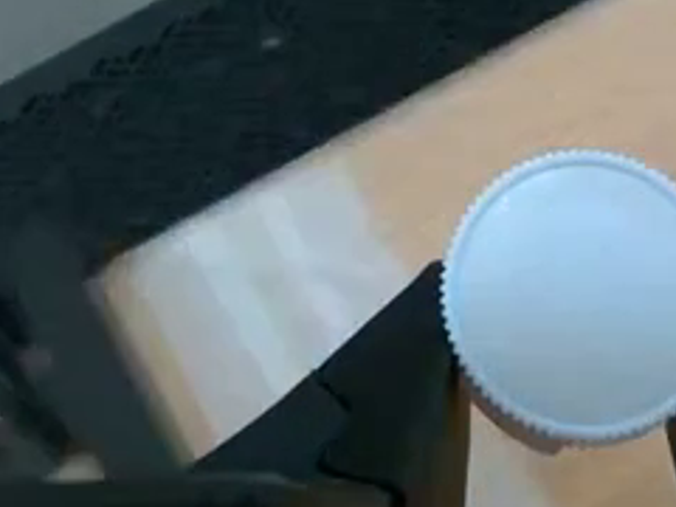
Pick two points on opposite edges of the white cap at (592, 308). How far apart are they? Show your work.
True size ~ 2.7 cm
Edge pixels: (521, 165), (652, 427)
Size in pixels = sqrt((652 - 521)**2 + (427 - 165)**2) = 293 px
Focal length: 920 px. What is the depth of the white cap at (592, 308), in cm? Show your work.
Depth = focal length * true size / size in pixels = 920 * 2.7 / 293 = 8.5 cm
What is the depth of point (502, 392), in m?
0.082
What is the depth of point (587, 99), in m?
0.183
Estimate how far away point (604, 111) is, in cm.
18.3
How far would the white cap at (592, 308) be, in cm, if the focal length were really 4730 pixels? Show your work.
Depth = focal length * true size / size in pixels = 4730 * 2.7 / 293 = 43.6 cm
